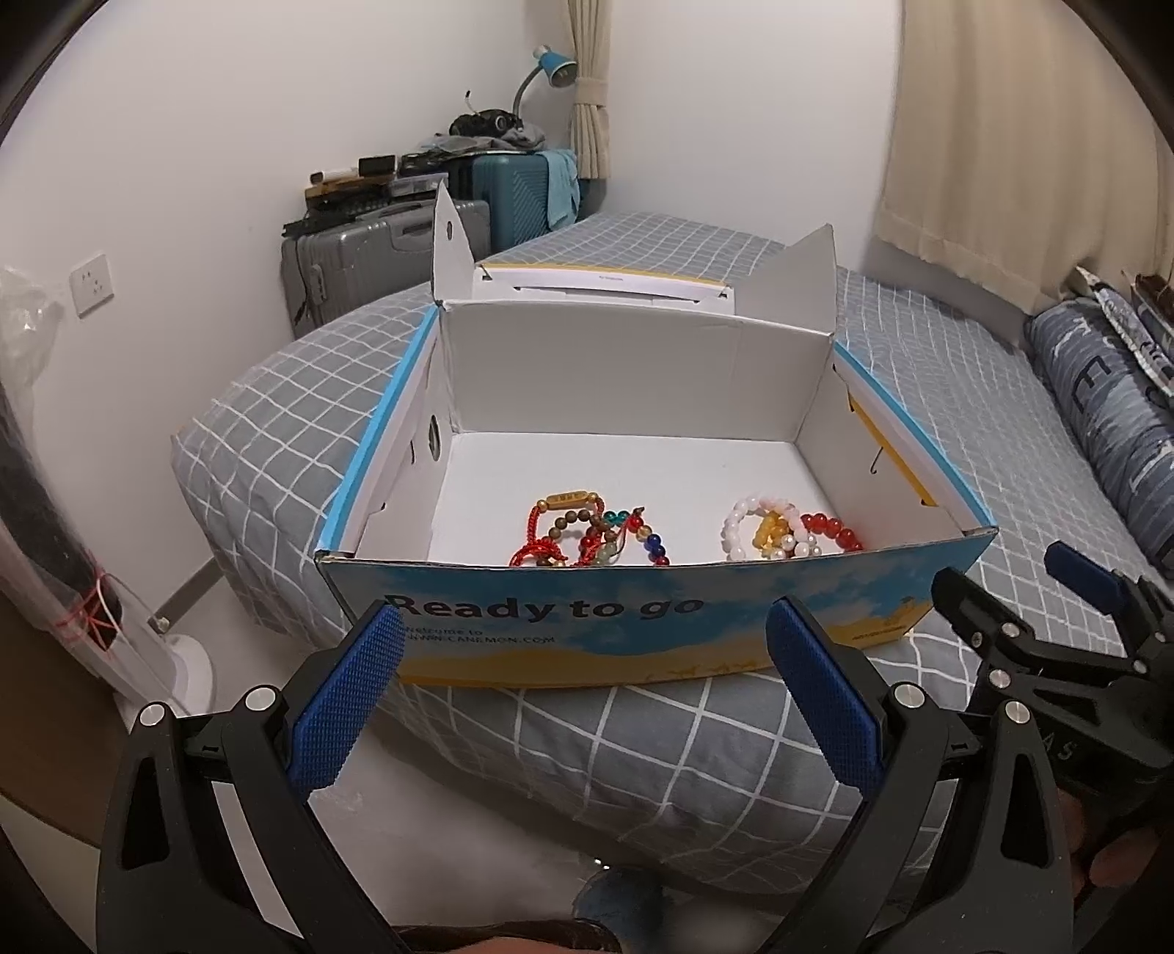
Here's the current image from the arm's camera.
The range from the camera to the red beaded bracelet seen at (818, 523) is 0.322 metres.
